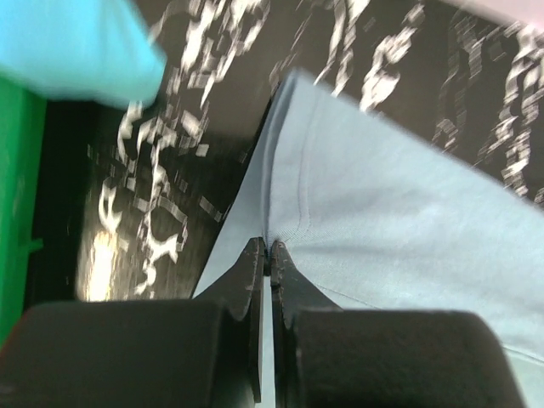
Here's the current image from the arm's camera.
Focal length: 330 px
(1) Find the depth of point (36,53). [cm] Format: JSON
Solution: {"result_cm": 11.6}
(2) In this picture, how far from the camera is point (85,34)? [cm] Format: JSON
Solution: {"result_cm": 12.3}
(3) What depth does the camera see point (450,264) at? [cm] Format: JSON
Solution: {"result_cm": 23.6}
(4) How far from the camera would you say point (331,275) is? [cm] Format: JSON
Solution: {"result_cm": 20.5}
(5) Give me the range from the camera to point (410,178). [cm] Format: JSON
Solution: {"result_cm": 22.9}
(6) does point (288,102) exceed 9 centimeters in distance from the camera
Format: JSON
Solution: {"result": true}
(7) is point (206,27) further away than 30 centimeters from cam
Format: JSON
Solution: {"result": false}
